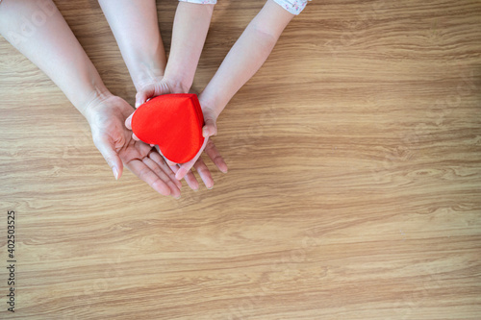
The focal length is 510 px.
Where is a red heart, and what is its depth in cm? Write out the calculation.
Pixel: (171, 125)
Edge pixels: (139, 107), (202, 143)
Size in pixels = √((202 - 139)² + (143 - 107)²) = 73 px
Physical size ≈ 10.0 cm
Depth = focal length · physical size / size in pixels = 510 · 10.0 / 73 = 69.9 cm
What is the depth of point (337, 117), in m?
0.824
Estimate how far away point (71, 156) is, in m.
0.807
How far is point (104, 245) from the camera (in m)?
0.796
